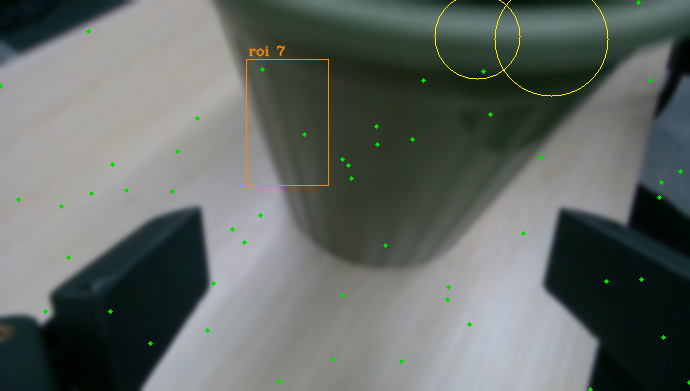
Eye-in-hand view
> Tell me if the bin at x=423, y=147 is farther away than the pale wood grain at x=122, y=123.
no
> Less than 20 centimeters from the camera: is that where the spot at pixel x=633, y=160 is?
no
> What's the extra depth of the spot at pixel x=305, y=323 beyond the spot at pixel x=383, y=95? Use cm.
~12 centimeters
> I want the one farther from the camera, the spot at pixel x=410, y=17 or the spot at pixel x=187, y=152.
the spot at pixel x=187, y=152
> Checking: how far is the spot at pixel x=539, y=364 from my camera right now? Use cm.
~22 centimeters
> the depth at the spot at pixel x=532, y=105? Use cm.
~12 centimeters
